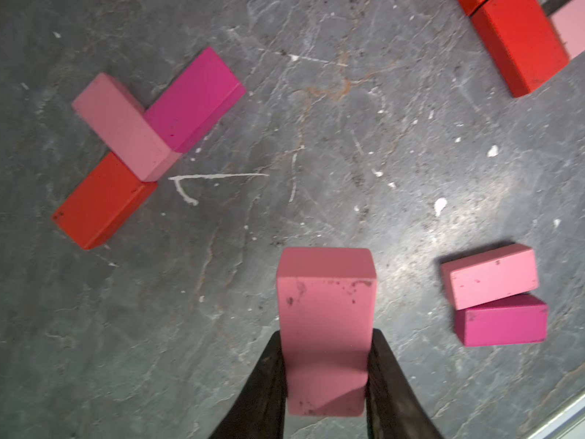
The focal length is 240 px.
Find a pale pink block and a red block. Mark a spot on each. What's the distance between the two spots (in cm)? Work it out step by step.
Pale pink block: at (107, 107), depth ≈ 15.4 cm
Red block: at (110, 194), depth ≈ 16.0 cm
Offset in the image plane ≈ 5.1 cm
Depth offset = 16.0 − 15.4 = 0.6 cm
Total distance = √(offset in the image plane² + depth offset²) = √(5.1² + 0.6²) = 5.1 cm
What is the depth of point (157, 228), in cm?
17.7
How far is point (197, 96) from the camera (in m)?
0.154
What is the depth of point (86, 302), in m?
0.183
